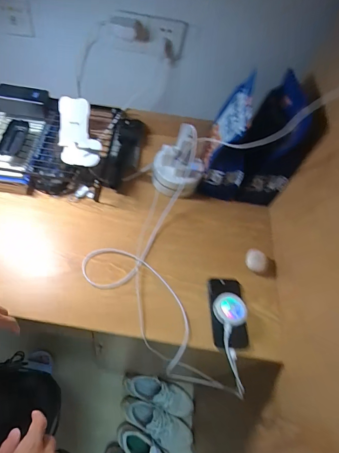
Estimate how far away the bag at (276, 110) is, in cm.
71.8
